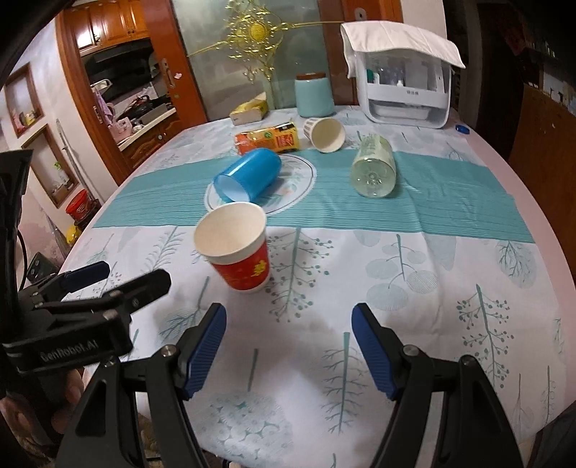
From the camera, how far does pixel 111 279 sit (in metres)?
0.286

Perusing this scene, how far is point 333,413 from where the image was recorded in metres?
0.143

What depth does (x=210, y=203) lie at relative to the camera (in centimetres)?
35.9

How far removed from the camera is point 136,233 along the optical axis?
0.353 metres

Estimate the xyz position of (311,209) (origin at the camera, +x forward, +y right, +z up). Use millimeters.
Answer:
(304, 32, 54)

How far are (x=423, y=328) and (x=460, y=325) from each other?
0.045 meters

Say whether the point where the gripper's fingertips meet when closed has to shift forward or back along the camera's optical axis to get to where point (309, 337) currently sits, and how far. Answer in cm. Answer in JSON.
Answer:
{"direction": "forward", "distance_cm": 6.4}

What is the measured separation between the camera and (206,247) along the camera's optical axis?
191mm

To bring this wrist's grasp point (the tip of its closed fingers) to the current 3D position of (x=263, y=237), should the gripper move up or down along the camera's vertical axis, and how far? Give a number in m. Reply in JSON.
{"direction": "up", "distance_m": 0.046}

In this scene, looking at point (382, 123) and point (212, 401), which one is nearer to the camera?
point (212, 401)

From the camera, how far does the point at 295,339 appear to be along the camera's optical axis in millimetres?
194

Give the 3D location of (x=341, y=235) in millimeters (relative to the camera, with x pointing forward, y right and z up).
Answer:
(265, 64, 16)

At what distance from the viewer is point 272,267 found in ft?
0.829

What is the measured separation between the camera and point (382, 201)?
0.293m

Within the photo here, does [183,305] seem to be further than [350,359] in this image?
Yes

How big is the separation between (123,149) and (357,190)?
61.35 inches

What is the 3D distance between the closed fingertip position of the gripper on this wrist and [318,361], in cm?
8.4

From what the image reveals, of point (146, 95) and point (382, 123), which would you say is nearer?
point (382, 123)

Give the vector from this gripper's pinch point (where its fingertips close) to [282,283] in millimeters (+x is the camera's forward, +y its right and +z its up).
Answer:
(108, -8, -2)

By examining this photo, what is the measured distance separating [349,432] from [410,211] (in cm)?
27.6

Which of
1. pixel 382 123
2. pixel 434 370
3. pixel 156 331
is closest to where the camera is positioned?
pixel 434 370

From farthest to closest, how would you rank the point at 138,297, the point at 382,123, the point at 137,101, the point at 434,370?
the point at 137,101, the point at 382,123, the point at 138,297, the point at 434,370

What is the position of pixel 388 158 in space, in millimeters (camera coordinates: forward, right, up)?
(262, 136, 123)

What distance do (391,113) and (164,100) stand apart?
205.4cm

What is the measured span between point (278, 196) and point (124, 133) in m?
1.589

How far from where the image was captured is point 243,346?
7.70 inches

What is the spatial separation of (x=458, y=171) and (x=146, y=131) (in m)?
1.844
